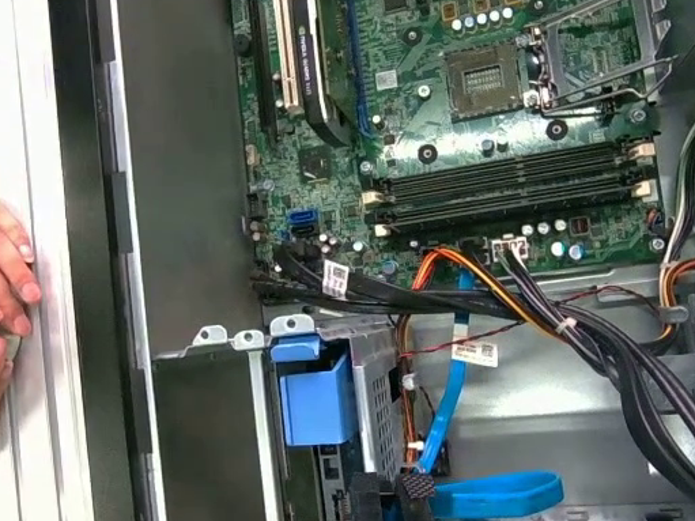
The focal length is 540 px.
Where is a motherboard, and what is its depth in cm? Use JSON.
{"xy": [453, 101], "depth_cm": 32.6}
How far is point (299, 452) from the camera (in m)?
0.204
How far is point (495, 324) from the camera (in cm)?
30.2
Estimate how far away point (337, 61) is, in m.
0.295
